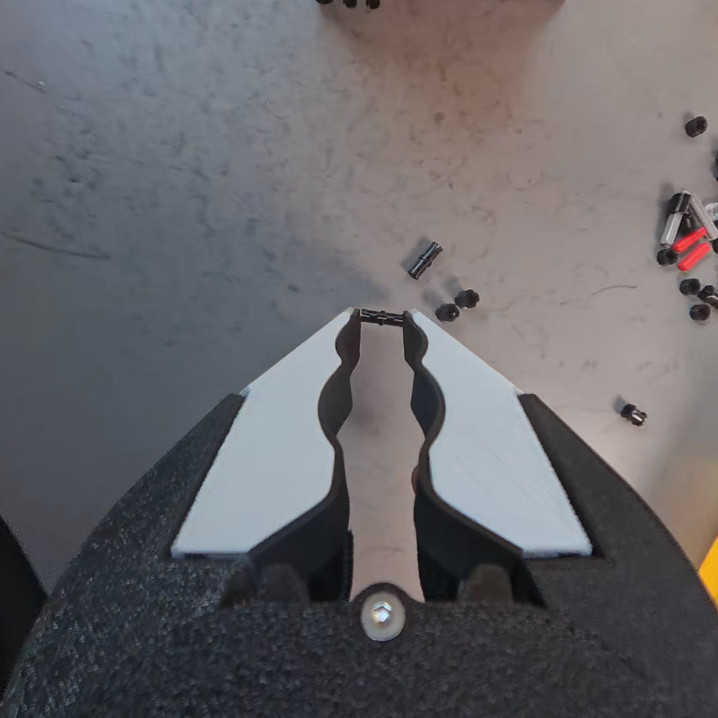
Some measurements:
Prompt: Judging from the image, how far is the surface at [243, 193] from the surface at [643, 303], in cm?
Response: It's about 17.6cm.

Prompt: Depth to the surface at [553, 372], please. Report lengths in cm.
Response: 17.2cm.

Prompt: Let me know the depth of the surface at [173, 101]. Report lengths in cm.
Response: Looks like 14.7cm.

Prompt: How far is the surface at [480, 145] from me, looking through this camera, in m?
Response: Roughly 0.160m.

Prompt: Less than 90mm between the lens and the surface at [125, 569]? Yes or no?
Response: yes

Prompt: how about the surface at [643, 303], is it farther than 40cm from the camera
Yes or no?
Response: no

